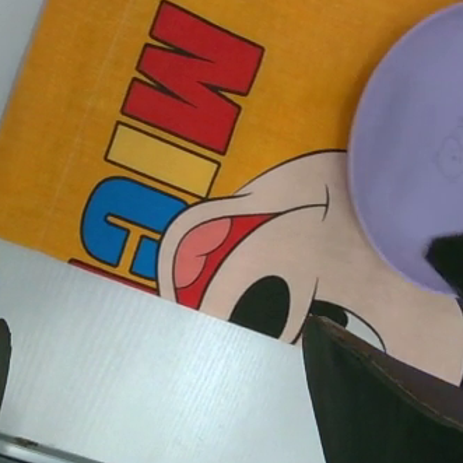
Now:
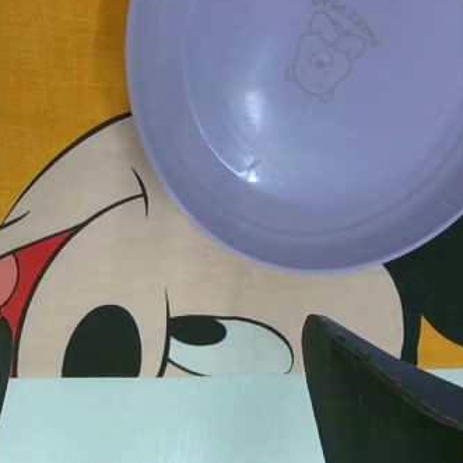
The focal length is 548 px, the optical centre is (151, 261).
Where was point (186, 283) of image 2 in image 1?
[334, 277]
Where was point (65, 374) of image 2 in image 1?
[231, 319]
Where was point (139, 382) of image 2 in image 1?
[276, 344]
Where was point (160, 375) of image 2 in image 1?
[293, 343]
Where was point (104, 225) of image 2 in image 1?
[294, 218]
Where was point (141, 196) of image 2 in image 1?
[325, 206]
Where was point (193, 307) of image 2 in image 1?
[333, 296]
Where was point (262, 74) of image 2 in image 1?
[418, 153]
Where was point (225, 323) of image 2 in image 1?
[349, 316]
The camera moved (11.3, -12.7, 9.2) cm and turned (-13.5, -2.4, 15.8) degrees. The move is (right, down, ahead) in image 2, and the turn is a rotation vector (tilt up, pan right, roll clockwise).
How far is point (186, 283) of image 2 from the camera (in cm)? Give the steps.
Match in image 1: (334, 277)
Lens distortion: small
With the camera's turn undone = (334, 277) rotated by (13.5, 2.4, -15.8) degrees = (345, 90)
Parallax in y = 90 - 283 = -193 px
Pixels from centre = 90 - 261 = -171 px
Depth = (focal length * move down - pixels from centre * move ahead) / parallax = (548 * (-12.7) - (-171) * 9.2) / (-193) = (-6959.6 - (-1573.2)) / (-193) = -5386.4 / (-193) = 27.9 cm
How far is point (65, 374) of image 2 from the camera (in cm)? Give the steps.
Match in image 1: (231, 319)
Lens distortion: small
With the camera's turn undone = (231, 319) rotated by (13.5, 2.4, -15.8) degrees = (250, 163)
Parallax in y = 163 - 374 = -211 px
Pixels from centre = 163 - 261 = -98 px
Depth = (focal length * move down - pixels from centre * move ahead) / parallax = (548 * (-12.7) - (-98) * 9.2) / (-211) = (-6959.6 - (-901.6)) / (-211) = -6058 / (-211) = 28.7 cm
